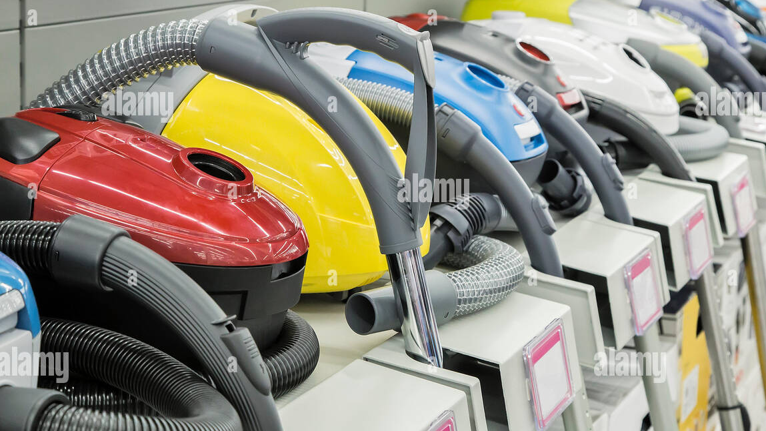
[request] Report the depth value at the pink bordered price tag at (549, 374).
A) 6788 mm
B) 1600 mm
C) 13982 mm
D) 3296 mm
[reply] B
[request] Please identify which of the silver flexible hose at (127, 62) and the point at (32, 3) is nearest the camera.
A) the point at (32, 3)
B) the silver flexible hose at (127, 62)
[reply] B
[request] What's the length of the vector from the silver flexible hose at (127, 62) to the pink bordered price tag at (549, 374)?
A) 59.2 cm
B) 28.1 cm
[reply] A
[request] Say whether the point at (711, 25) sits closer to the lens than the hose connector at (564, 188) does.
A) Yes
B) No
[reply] B
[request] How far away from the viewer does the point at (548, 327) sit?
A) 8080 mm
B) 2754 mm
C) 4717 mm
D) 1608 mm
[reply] D
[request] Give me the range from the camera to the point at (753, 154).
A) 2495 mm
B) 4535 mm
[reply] A
